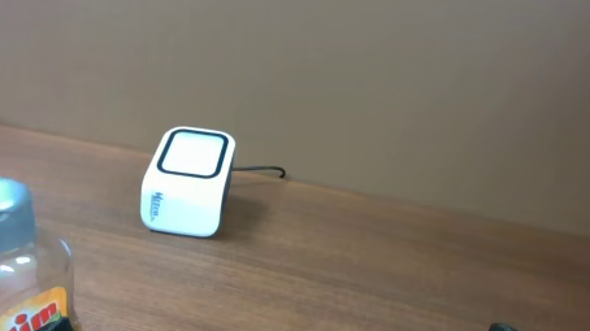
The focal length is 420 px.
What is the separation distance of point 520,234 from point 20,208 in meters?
0.59

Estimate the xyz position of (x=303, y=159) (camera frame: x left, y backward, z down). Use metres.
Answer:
(-0.012, -0.631, -0.009)

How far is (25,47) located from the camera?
0.65m

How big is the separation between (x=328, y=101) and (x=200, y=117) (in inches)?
7.61

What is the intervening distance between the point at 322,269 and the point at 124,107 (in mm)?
415

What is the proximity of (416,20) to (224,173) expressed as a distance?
0.999 ft

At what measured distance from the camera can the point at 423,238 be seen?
1.749ft

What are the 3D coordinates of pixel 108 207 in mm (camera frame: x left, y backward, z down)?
(226, -499, 50)

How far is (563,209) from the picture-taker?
59.2 centimetres

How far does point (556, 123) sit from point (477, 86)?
0.11 metres

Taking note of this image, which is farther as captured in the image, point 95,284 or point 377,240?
point 377,240

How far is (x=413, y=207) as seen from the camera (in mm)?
614

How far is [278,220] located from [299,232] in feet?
0.12

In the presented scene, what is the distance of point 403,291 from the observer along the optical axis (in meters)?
0.43

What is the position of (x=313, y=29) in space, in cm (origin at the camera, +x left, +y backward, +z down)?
(-2.4, -56.2, -17.8)

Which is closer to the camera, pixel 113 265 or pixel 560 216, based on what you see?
pixel 113 265

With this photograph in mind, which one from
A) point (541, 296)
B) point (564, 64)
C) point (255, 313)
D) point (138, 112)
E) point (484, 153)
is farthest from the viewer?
point (138, 112)

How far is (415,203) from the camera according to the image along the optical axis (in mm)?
626

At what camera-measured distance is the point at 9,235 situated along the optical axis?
0.609 feet

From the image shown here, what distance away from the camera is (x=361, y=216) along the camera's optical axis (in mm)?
566

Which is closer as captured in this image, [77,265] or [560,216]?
[77,265]

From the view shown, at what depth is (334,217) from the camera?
0.55 meters

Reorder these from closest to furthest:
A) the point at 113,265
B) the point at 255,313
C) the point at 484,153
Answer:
the point at 255,313
the point at 113,265
the point at 484,153
